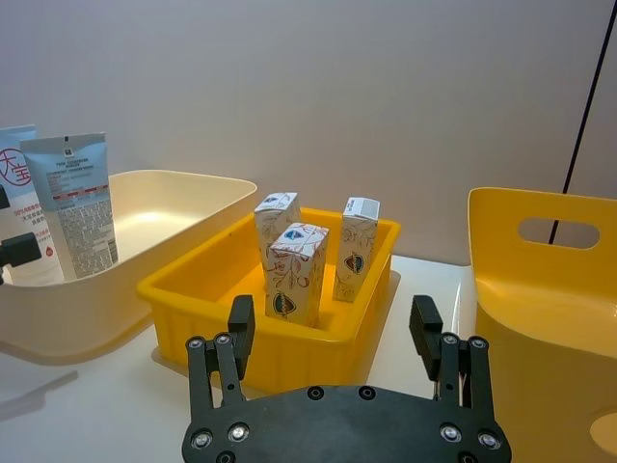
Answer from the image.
Prompt: the depth at the small yellow bin at (184, 304)?
(A) 121 millimetres (B) 183 millimetres (C) 278 millimetres
Response: (C)

Prompt: i need the depth for the large yellow bin at (540, 280)
(A) 729 millimetres (B) 441 millimetres (C) 1992 millimetres (D) 1205 millimetres
Response: (B)

Prompt: In three-dimensional space, how far apart are the large yellow bin at (540, 280) and the small yellow bin at (184, 304)?
(A) 397 millimetres (B) 699 millimetres (C) 225 millimetres
Response: (A)

Prompt: What's the 3D distance pixel (25, 151) to pixel (370, 196)?
(A) 639 millimetres (B) 1067 millimetres (C) 383 millimetres (D) 230 millimetres
Response: (C)

Prompt: What distance separates pixel (185, 251) from pixel (168, 16)?
(A) 547 millimetres (B) 357 millimetres
Response: (B)

Prompt: Estimate the distance that separates pixel (177, 435) and pixel (391, 204).
(A) 371 millimetres (B) 191 millimetres
Response: (A)

